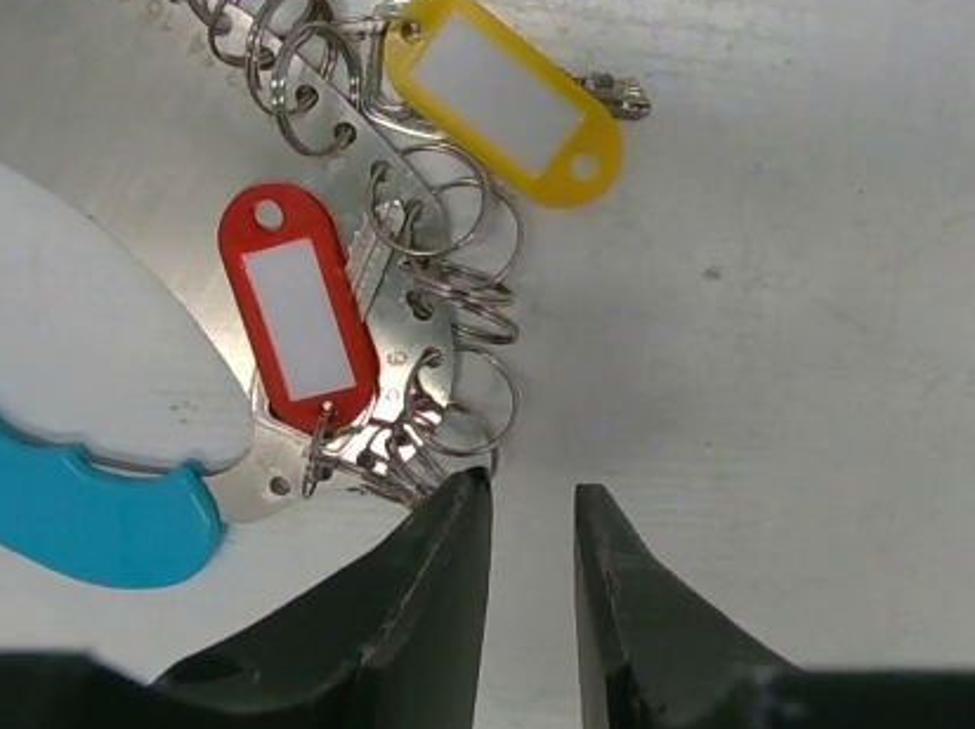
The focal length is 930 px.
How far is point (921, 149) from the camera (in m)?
0.175
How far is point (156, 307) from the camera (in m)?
0.186
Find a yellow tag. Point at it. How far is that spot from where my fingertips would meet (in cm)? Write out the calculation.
Where the fingertips would meet: pixel (528, 499), depth ≈ 14.9 cm
Yellow tag: pixel (466, 74), depth ≈ 17.0 cm
Forward = object depth − fingertip depth = 17.0 − 14.9 = 2.1 cm
Right of the fingertips ≈ -1.2 cm
Down from the fingertips ≈ -7.6 cm
Total distance = √(forward² + right² + down²) = √(2.1² + (-1.2)² + (-7.6)²) = 8.0 cm
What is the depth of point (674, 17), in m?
0.169
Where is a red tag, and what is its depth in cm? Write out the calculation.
Position in the image: (277, 234)
Edge pixels: (260, 184), (339, 429)
Size in the image = √((339 − 260)² + (429 − 184)²) = 257 px
Real size ≈ 5.0 cm
Distance = focal length × real size / size in the image = 930 × 5.0 / 257 = 18.1 cm
